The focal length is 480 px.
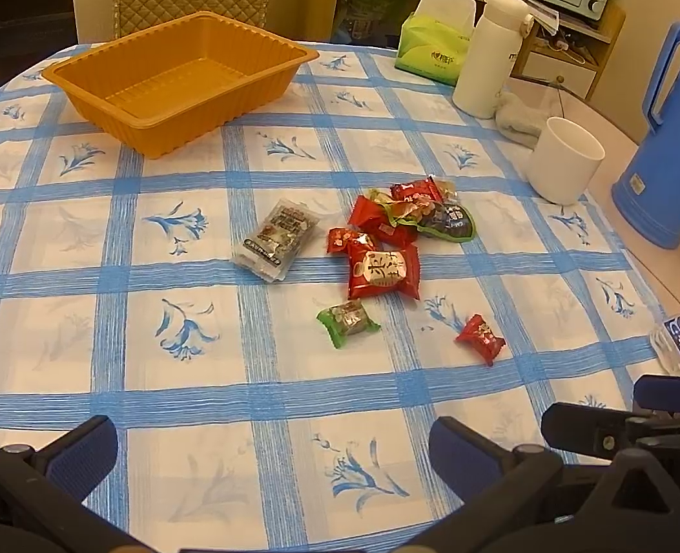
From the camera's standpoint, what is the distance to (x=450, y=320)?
0.403m

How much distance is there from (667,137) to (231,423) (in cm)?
61.1

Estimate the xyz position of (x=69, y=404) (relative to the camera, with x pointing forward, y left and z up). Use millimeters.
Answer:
(287, 185, -88)

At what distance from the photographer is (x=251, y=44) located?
58.8 cm

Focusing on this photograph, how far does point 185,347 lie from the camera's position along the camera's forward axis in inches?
13.21

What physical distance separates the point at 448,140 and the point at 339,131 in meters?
0.146

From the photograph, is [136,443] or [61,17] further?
[61,17]

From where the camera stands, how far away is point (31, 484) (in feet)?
0.223

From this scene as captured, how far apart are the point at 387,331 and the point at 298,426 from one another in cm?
10.9

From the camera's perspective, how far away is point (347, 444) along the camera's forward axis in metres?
0.315

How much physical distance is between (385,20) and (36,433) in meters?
1.542

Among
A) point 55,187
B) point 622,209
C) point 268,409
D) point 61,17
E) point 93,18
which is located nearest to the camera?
point 268,409

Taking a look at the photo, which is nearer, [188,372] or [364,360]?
[188,372]

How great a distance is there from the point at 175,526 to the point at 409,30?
71.1 cm

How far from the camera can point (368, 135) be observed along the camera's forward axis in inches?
22.24

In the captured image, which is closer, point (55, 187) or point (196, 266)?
point (196, 266)

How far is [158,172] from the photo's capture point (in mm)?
454

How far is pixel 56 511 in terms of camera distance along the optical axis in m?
0.062

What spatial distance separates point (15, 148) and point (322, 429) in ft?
1.497

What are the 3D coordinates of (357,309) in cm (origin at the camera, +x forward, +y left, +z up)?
(37.4, -1.4, -2.5)

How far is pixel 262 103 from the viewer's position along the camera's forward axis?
561mm

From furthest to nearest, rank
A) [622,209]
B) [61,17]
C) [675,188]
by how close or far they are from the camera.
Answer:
[61,17] > [622,209] > [675,188]

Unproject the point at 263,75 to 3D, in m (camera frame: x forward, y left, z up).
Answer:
(0.493, 0.079, 0.222)
